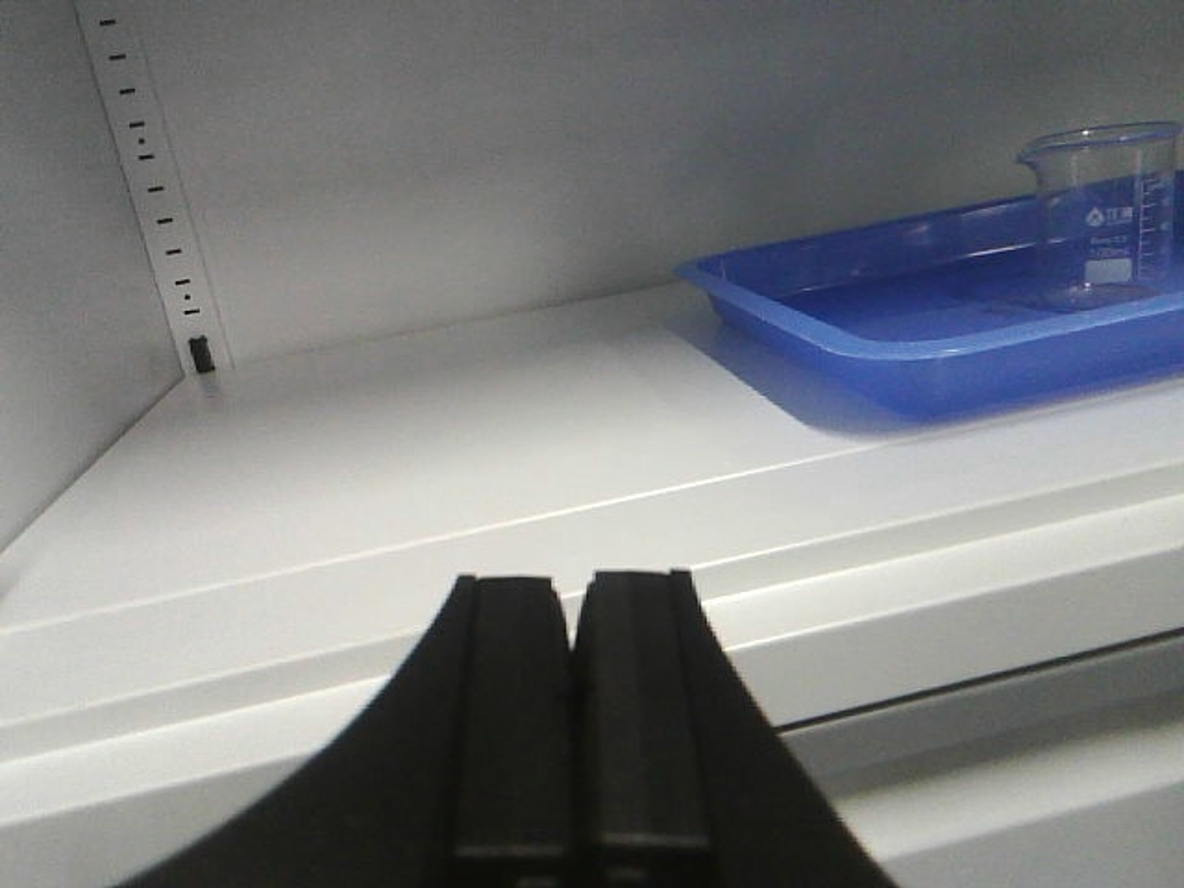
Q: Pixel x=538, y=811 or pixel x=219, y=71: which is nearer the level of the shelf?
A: pixel x=538, y=811
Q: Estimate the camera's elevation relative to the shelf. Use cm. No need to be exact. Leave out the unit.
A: 12
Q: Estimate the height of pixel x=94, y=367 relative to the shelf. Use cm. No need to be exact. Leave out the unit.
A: 4
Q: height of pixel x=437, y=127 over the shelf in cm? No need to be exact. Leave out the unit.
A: 12
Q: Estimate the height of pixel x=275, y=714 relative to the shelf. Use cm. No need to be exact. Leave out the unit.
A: 0
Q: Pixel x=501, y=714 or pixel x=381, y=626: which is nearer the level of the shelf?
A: pixel x=381, y=626
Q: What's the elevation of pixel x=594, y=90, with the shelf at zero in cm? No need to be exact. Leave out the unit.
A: 13
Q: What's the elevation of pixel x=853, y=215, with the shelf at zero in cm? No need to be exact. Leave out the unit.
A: 2
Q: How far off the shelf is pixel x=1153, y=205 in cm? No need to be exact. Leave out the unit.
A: 4
